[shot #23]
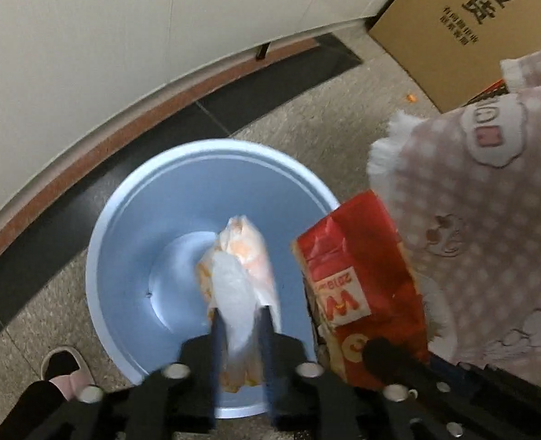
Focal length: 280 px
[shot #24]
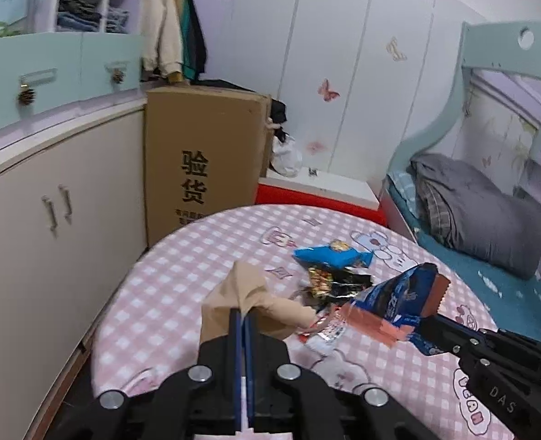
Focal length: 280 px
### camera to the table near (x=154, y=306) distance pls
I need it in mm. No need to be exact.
276 mm.

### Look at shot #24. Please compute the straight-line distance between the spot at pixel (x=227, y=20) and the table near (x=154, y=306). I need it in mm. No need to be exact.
1588 mm or so.

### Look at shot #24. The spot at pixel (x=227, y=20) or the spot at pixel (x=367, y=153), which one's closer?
That's the spot at pixel (x=227, y=20).

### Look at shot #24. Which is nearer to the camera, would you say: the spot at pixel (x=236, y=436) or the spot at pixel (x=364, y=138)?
The spot at pixel (x=236, y=436) is closer to the camera.

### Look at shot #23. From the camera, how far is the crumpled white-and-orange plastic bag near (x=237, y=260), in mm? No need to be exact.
Approximately 123 mm.

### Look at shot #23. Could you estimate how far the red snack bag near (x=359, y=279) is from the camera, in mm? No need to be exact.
Maybe 130 mm.

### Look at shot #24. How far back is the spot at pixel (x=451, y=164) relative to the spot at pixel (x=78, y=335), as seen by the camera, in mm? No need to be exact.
About 658 mm.

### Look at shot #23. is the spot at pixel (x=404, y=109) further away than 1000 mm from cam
no

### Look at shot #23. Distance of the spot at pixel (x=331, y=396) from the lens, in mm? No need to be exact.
I'd estimate 64 mm.

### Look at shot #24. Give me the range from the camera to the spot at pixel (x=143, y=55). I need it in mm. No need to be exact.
It's about 944 mm away.

